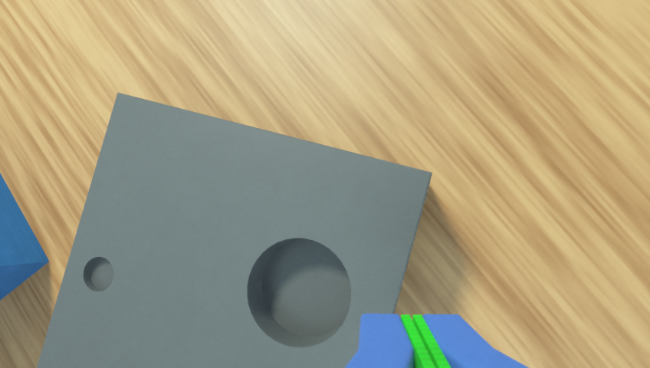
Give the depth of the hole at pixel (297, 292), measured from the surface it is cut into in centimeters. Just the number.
1.6
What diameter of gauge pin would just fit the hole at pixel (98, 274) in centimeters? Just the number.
1.3
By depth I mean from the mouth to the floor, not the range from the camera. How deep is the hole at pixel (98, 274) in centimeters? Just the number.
0.4
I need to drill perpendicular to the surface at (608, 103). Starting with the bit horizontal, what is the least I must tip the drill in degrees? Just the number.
90
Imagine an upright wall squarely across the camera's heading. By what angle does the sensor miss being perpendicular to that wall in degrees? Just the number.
13
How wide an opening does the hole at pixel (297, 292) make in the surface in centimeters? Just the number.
3.8
